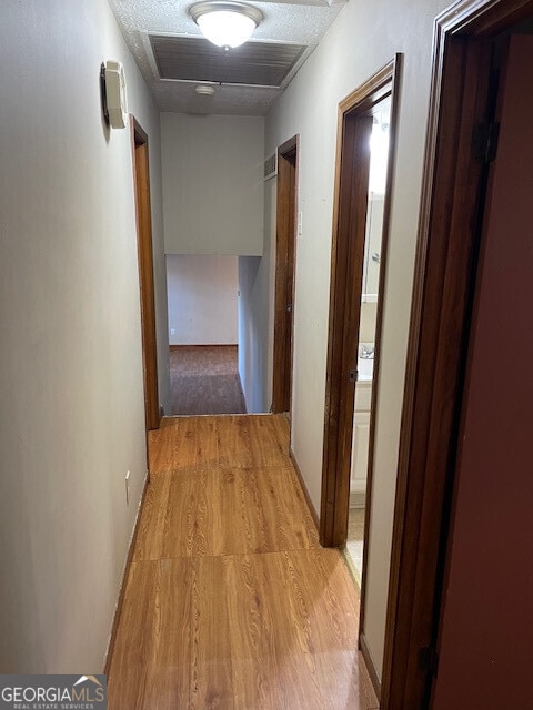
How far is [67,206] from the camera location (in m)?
1.35

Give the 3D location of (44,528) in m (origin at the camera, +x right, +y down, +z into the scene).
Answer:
(-0.51, 0.40, 1.13)

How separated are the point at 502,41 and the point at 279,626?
209 cm

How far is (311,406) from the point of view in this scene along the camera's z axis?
8.94 feet

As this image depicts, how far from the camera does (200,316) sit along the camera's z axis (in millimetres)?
9445

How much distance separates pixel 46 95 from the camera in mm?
1167

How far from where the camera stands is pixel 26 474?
102 centimetres

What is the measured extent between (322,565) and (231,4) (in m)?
2.49

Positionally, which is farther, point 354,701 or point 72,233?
point 354,701

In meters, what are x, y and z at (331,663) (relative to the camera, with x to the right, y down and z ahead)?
(0.24, 1.16, 1.85)

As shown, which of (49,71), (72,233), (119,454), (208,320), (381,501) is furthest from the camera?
(208,320)

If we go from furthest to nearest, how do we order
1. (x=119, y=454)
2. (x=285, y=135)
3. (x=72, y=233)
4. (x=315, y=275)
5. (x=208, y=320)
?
(x=208, y=320)
(x=285, y=135)
(x=315, y=275)
(x=119, y=454)
(x=72, y=233)

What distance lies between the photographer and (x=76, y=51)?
1.43 metres

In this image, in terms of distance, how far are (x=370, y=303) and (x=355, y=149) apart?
1144 mm

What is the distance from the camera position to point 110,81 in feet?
5.86

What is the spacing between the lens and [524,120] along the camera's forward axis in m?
1.12

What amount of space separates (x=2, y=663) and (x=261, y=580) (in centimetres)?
154

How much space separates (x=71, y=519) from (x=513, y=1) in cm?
157

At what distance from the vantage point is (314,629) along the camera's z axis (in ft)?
6.59

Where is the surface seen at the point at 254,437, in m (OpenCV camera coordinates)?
(-0.09, 0.62, 3.71)

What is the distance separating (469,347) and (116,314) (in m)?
1.39

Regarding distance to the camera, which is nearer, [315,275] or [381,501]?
[381,501]

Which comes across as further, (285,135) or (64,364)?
(285,135)
